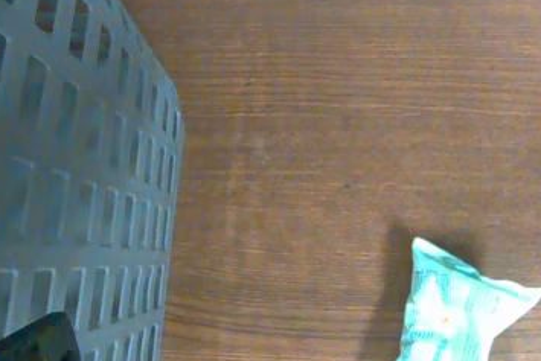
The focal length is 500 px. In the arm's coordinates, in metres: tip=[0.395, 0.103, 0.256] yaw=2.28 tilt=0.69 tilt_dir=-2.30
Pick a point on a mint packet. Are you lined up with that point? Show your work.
Mint packet: pixel (464, 306)
Going straight down, the gripper lands at: (361, 295)
Offset right in the picture: about 0.065 m
Offset up in the picture: about -0.006 m
Picture right, in the arm's axes = (cos(yaw), sin(yaw)) = (cos(2.28), sin(2.28)) = (-0.651, 0.759)
Picture up, in the arm's axes = (-sin(yaw), cos(yaw)) = (-0.759, -0.651)
Move = offset right * picture right + offset up * picture up = 0.065 * (-0.651, 0.759) + (-0.006) * (-0.759, -0.651) = (-0.038, 0.053) m
Target = tip + move = (0.395, 0.103) + (-0.038, 0.053) = (0.357, 0.156) m
Length of the move = sqrt((-0.038)^2 + 0.053^2) = 0.065 m
Lined up (within 0.02 m)? 0.065 >= 0.02, so no
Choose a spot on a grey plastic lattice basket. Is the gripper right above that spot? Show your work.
Grey plastic lattice basket: pixel (37, 220)
Going straight down, the gripper lands at: (361, 295)
Offset right in the picture: about -0.108 m
Offset up in the picture: about 0.029 m
Picture right, in the arm's axes = (cos(yaw), sin(yaw)) = (cos(2.28), sin(2.28)) = (-0.651, 0.759)
Picture up, in the arm's axes = (-sin(yaw), cos(yaw)) = (-0.759, -0.651)
Move = offset right * picture right + offset up * picture up = -0.108 * (-0.651, 0.759) + 0.029 * (-0.759, -0.651) = (0.048, -0.101) m
Target = tip + move = (0.395, 0.103) + (0.048, -0.101) = (0.443, 0.002) m
Length of the move = sqrt(0.048^2 + (-0.101)^2) = 0.112 m
Lined up (within 0.02 m)? 0.112 >= 0.02, so no
